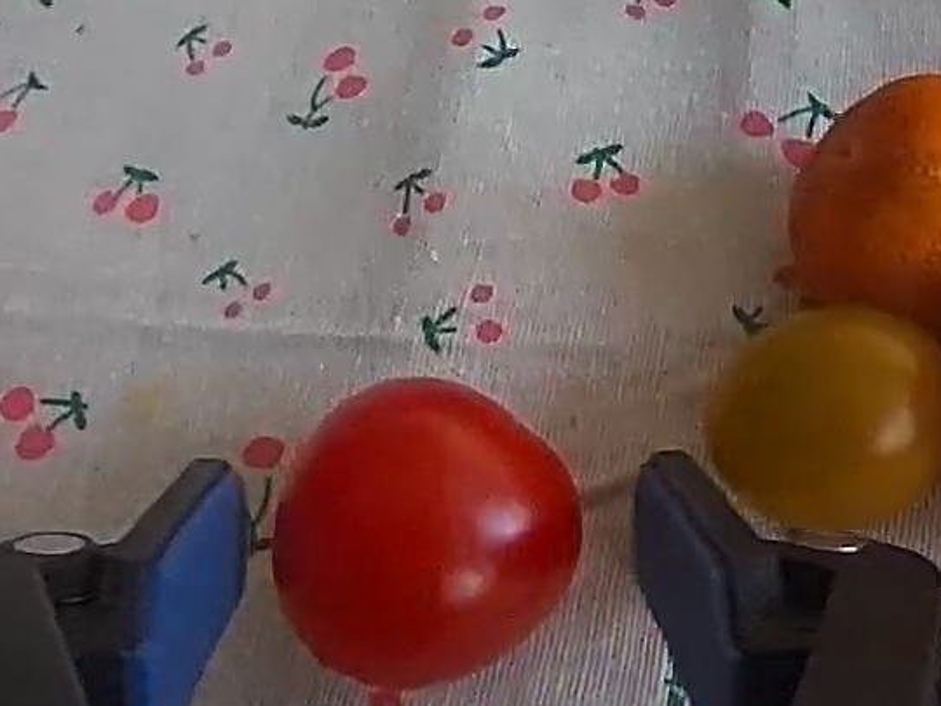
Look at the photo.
I'm trying to figure out the layout here. Is the red tomato at (x=426, y=529) on the left or the right of the yellow-green tomato at (x=830, y=415) in the photo? Answer: left
Is the red tomato at (x=426, y=529) narrow enough for the jaws at an opening of 5 cm? Answer: yes
